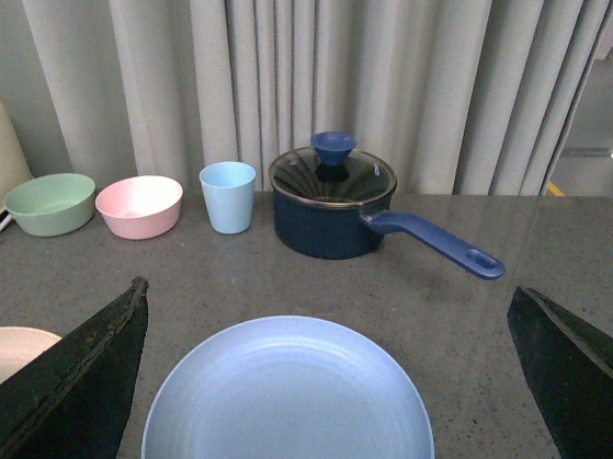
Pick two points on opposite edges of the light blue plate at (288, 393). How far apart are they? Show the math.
True size ≈ 21.1 cm
Opposite edges: (160, 387), (415, 387)
Size in pixels = 415 − 160 = 255 px
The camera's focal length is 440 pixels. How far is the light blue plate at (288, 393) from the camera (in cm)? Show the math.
Depth = focal length × true size / size in pixels = 440 × 21.1 / 255 = 36.4 cm
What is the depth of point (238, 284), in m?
0.521
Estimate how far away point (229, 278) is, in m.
0.529
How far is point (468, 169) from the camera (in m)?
0.702
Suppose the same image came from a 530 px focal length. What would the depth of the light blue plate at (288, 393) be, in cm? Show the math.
Depth = focal length × true size / size in pixels = 530 × 21.1 / 255 = 43.9 cm
